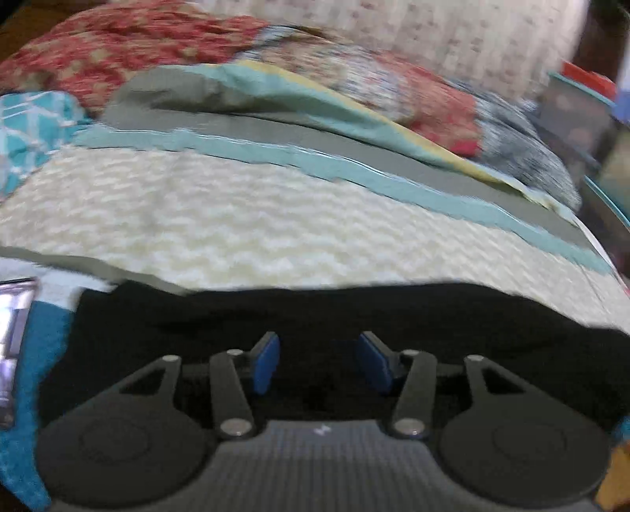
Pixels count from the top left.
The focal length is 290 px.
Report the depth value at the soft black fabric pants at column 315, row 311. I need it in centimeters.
About 22.7 cm
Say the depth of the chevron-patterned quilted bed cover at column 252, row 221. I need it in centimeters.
About 31.5 cm
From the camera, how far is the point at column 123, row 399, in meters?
About 0.062 m
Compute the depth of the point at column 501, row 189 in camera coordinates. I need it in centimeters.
About 63.1 cm
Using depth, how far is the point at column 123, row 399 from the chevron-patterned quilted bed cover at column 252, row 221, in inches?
About 10.6 in
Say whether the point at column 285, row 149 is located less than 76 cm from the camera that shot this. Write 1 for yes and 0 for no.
1
